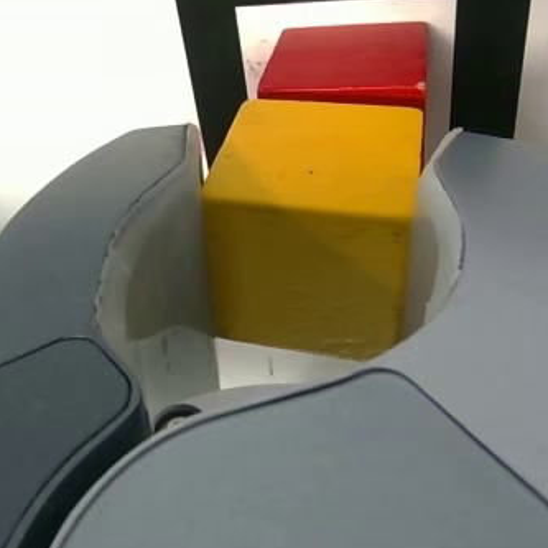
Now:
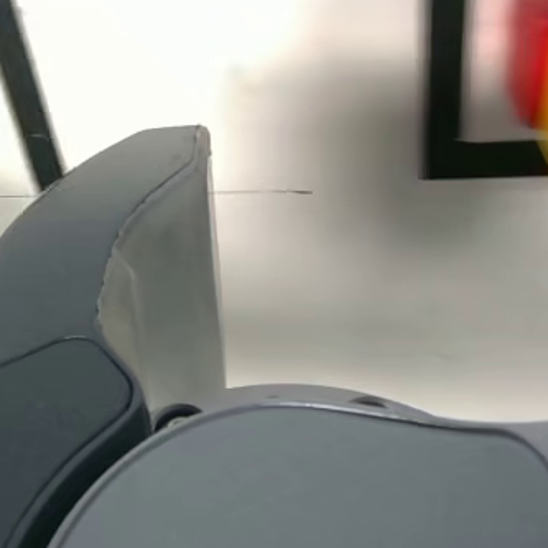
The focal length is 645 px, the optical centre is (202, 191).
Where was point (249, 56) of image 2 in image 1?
[8, 90]
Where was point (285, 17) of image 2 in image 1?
[35, 48]
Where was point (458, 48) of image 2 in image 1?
[235, 92]
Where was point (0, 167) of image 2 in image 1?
out of view
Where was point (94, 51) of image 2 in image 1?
out of view
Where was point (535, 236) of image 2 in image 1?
hidden
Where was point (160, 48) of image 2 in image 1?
out of view
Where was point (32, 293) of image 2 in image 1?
on the gripper
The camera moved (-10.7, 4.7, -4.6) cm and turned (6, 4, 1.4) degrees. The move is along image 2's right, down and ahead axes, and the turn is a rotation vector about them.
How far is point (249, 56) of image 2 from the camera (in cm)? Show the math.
Same point in image 1: (8, 90)
Lens distortion: small
With the camera's turn undone = (8, 90) rotated by (-6, -4, -1.4) degrees = (-42, 162)
Shift in x = -42 − 249 = -291 px
Pixels from centre = -42 − 202 = -244 px
Depth = (focal length × move right − pixels from centre × move ahead) / shift = (645 × (-10.7) − (-244) × (-4.6)) / (-291) = (-6901.5 − 1122.4) / (-291) = -8023.9 / (-291) = 27.6 cm
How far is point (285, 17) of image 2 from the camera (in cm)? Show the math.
Same point in image 1: (35, 48)
Lens distortion: small
With the camera's turn undone = (35, 48) rotated by (-6, -4, -1.4) degrees = (-13, 120)
Shift in x = -13 − 285 = -298 px
Pixels from centre = -13 − 202 = -215 px
Depth = (focal length × move right − pixels from centre × move ahead) / shift = (645 × (-10.7) − (-215) × (-4.6)) / (-298) = (-6901.5 − 989) / (-298) = -7890.5 / (-298) = 26.5 cm
